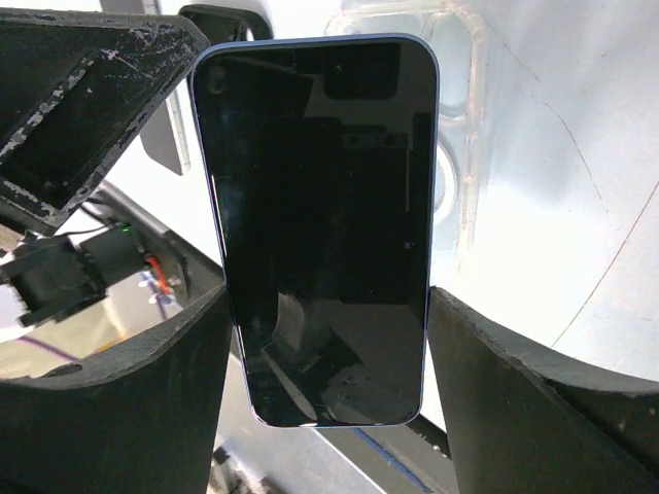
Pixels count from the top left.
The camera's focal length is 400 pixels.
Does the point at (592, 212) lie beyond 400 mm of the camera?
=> No.
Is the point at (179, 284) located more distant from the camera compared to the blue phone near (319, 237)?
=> Yes.
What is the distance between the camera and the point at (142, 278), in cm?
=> Close to 57 cm.
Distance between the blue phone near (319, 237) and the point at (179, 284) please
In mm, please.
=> It comes to 392 mm.
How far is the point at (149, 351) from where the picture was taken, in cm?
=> 9 cm from the camera.
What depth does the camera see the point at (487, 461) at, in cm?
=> Looks like 9 cm.
